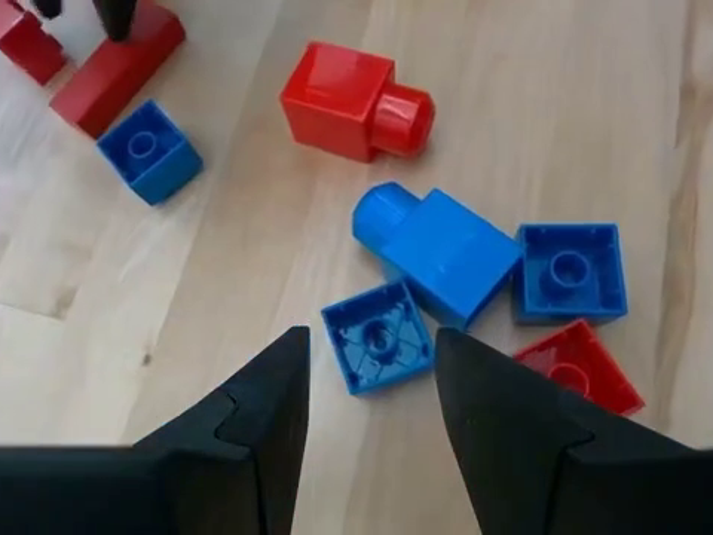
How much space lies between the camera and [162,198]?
214 millimetres

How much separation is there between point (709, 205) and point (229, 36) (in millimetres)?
229

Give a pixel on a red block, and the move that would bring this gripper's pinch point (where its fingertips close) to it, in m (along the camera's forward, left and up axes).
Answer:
(352, 103), offset (0.078, 0.005, 0.084)

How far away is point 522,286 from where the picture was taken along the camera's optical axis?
16.9 centimetres

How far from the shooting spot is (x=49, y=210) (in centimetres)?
22.3

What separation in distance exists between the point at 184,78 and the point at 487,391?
227mm

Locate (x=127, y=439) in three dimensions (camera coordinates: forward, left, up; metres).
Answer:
(0.185, 0.092, -0.068)

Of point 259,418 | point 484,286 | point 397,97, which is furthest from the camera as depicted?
point 397,97

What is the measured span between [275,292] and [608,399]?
0.125 m

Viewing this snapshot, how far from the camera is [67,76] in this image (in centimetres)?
25.0

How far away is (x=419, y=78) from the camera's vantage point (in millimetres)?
224

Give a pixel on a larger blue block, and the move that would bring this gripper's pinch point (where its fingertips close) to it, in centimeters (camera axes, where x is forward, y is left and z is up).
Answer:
(437, 254), offset (5.4, -2.4, 2.4)

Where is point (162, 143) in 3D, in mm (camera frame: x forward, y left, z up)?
(207, 86, 55)

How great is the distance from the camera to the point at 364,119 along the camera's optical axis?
18.6cm

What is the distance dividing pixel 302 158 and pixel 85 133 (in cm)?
11.1

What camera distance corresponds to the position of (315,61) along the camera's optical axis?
0.641 feet

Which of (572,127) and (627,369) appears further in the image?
(572,127)

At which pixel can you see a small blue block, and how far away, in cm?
(373, 335), 17.5 cm

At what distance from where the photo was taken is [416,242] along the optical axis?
0.546 ft

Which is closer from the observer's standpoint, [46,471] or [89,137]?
[46,471]
